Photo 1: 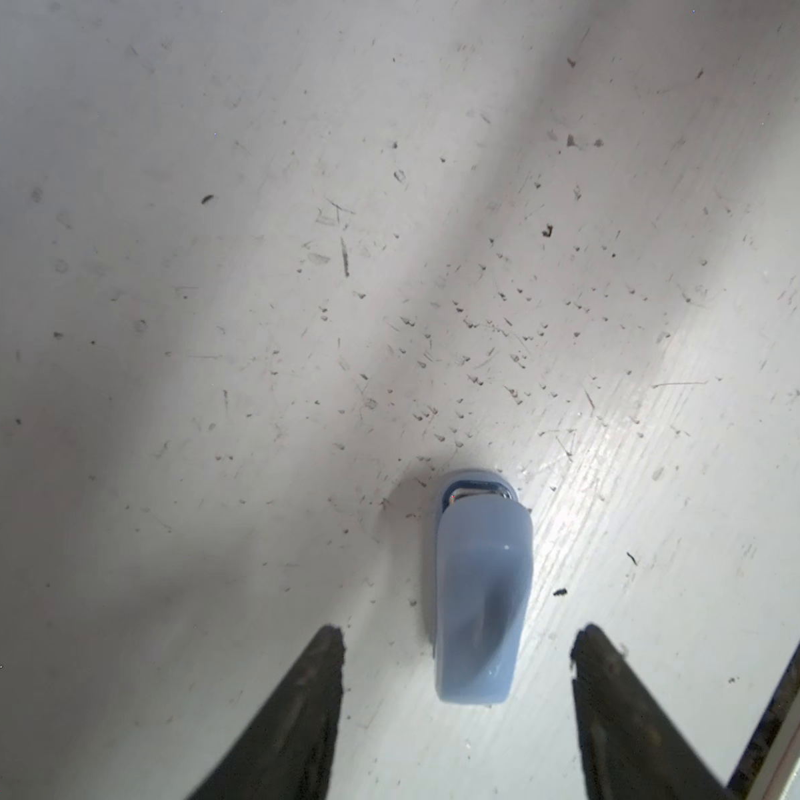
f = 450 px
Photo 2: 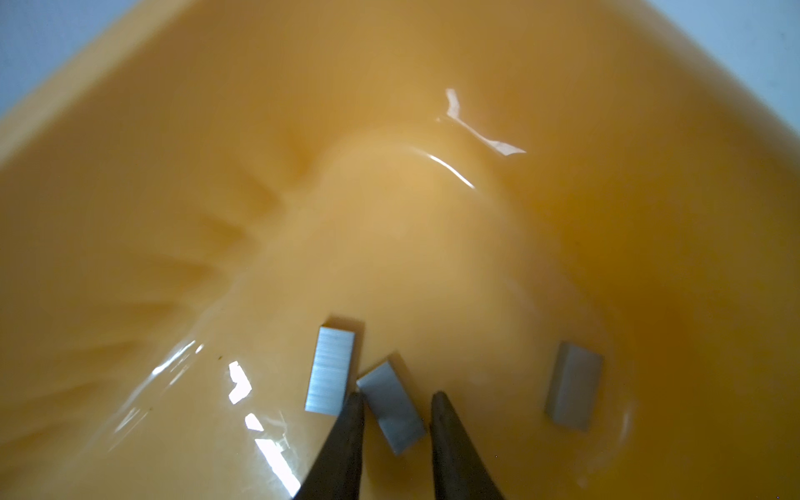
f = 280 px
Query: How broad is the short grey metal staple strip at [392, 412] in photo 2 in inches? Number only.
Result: 0.5
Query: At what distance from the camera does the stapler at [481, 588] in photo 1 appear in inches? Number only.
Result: 4.7
